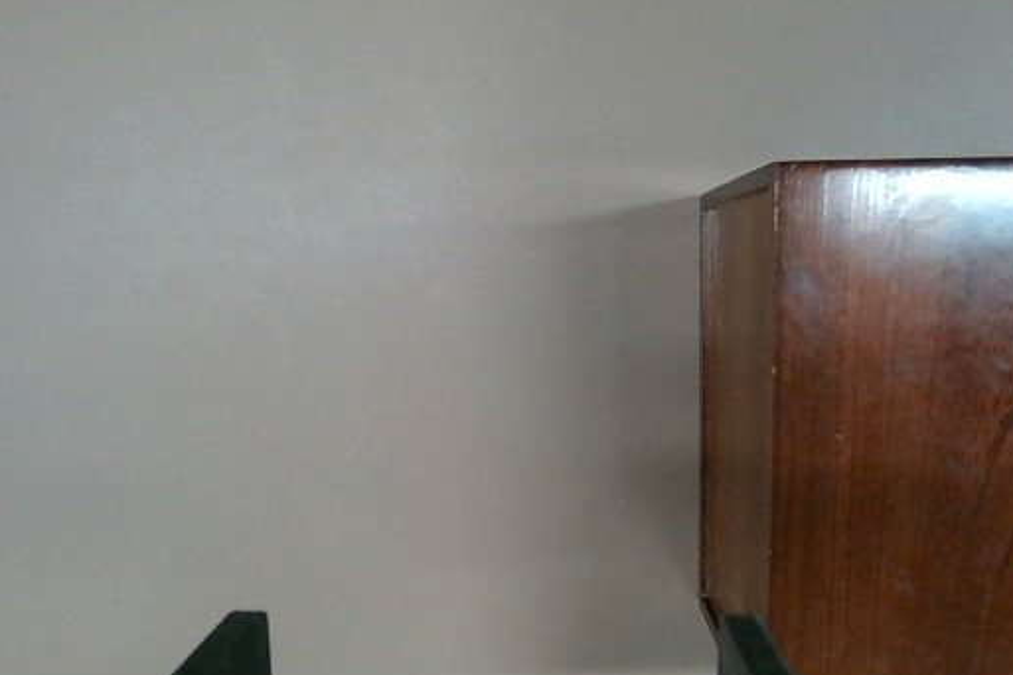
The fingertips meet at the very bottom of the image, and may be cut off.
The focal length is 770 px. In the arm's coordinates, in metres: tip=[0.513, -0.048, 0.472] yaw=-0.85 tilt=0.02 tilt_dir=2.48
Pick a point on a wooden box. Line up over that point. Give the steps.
Wooden box: at (936, 336)
Going straight down, the gripper lands at: (541, 388)
Error right in the picture: about 0.223 m
Error up in the picture: about 0.051 m
Picture right, in the arm's axes = (cos(yaw), sin(yaw)) = (cos(-0.85), sin(-0.85)) = (0.660, -0.751)
Picture up, in the arm's axes = (-sin(yaw), cos(yaw)) = (0.751, 0.660)
Move = error right * picture right + error up * picture up = 0.223 * (0.660, -0.751) + 0.051 * (0.751, 0.660) = (0.185, -0.134) m
New position = tip + move = (0.513, -0.048) + (0.185, -0.134) = (0.698, -0.182) m
Distance to move = sqrt(0.185^2 + (-0.134)^2) = 0.228 m
Lined up before moving (within 0.02 m)? 0.228 >= 0.02, so no
